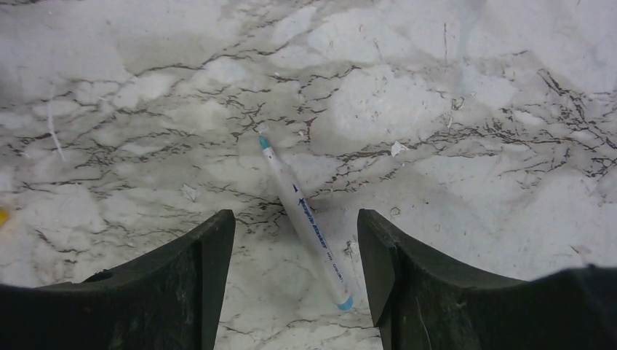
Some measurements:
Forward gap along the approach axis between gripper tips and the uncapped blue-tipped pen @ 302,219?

19mm

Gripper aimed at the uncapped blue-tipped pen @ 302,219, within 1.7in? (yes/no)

yes

